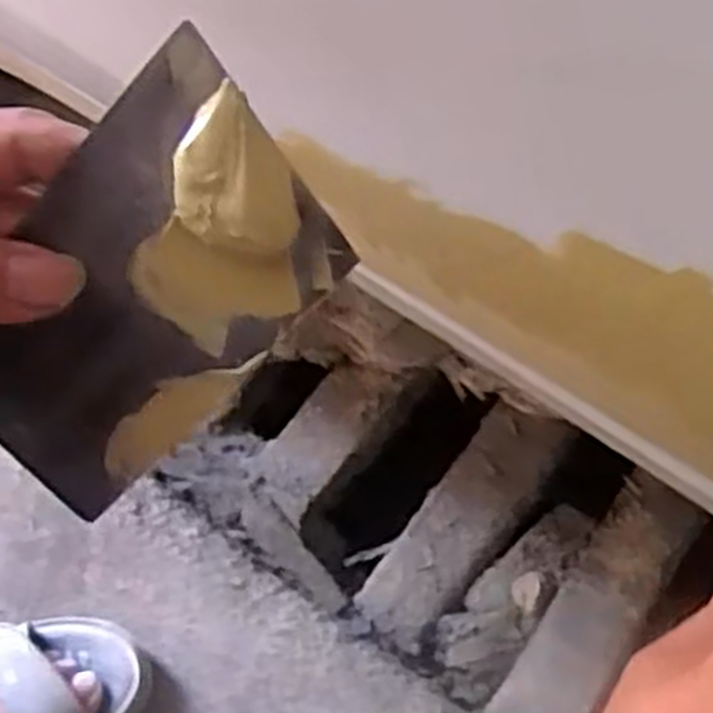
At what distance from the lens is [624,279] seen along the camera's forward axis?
0.31m

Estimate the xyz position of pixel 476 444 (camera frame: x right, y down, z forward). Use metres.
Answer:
(0.100, 0.073, 0.801)

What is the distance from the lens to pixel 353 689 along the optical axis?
0.66 meters

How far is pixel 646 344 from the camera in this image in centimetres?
32.6

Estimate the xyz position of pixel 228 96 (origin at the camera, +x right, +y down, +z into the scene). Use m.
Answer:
(-0.032, -0.067, 0.257)

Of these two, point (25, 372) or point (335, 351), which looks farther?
point (335, 351)

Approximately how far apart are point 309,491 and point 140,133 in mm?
549

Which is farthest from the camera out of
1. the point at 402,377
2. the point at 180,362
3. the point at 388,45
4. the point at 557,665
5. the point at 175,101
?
the point at 402,377

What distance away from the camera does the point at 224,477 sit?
80.9cm

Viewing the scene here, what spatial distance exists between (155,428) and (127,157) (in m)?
0.08

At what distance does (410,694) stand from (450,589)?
0.345 ft

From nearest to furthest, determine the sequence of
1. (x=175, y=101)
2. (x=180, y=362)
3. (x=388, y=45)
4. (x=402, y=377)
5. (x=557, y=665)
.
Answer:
(x=175, y=101) < (x=180, y=362) < (x=388, y=45) < (x=557, y=665) < (x=402, y=377)

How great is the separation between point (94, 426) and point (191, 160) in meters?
0.09

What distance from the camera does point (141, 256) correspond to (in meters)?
0.28

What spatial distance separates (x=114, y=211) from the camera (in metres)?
0.28

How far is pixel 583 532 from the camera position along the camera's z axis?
28.77 inches

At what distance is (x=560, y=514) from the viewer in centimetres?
76.1

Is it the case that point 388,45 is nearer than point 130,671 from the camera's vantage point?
Yes

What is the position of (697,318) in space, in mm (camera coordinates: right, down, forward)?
(108, -12, 297)

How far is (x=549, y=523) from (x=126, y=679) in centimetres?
32.6

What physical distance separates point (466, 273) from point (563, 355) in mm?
49

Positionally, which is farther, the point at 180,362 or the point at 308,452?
the point at 308,452

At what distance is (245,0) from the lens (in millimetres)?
336
